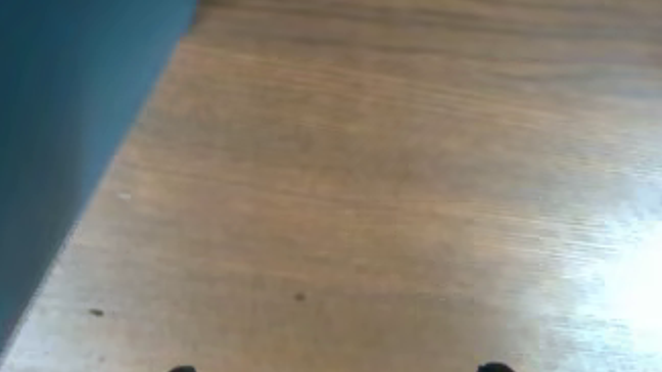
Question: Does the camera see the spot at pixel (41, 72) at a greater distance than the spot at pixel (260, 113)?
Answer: no

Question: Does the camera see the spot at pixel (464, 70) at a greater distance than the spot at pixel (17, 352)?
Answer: no

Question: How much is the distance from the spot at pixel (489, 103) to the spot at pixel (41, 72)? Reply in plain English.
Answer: The segment joining the spot at pixel (489, 103) and the spot at pixel (41, 72) has a length of 17.5 centimetres.

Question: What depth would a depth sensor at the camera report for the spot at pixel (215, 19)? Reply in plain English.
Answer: Looking through the camera, the spot at pixel (215, 19) is about 23.2 centimetres away.

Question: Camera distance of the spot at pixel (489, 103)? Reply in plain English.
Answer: The spot at pixel (489, 103) lies at roughly 24.2 centimetres from the camera.

